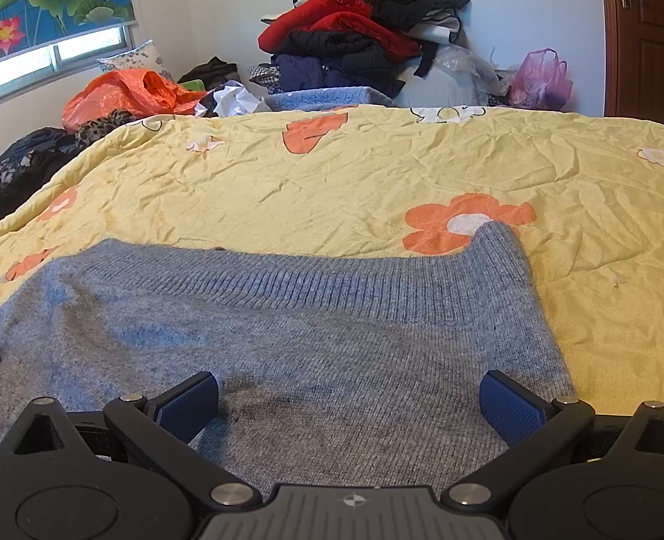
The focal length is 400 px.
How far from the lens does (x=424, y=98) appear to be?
5.117 feet

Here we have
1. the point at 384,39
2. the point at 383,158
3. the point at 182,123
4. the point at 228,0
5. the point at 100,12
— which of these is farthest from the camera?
the point at 228,0

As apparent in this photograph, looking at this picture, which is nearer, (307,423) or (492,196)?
(307,423)

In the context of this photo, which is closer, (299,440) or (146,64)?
(299,440)

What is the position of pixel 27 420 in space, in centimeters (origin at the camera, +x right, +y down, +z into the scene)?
(-6.7, 3.2, 6.5)

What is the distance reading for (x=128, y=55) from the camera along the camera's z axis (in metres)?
1.851

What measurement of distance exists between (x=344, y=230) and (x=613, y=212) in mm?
206

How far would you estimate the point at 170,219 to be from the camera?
0.372 m

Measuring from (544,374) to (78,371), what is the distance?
18.2 centimetres

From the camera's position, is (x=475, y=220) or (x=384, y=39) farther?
(x=384, y=39)

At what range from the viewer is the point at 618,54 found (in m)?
1.430

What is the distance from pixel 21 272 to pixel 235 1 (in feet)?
8.518

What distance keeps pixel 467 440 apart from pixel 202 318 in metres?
0.144

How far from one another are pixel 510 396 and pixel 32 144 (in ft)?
3.899

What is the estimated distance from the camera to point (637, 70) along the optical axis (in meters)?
1.418

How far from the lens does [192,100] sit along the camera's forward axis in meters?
0.977

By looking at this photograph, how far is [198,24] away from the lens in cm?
240.6

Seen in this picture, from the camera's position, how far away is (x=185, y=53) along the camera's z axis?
2.445m

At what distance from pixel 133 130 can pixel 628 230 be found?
2.511 feet

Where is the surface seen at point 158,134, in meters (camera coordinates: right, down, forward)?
(-0.326, -0.255, 0.683)

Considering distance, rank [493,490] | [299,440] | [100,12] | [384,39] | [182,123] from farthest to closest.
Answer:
[100,12] > [384,39] > [182,123] > [299,440] > [493,490]

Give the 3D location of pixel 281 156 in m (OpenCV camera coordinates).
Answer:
(-0.061, -0.134, 0.466)

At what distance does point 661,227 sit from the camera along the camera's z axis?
22.0 centimetres
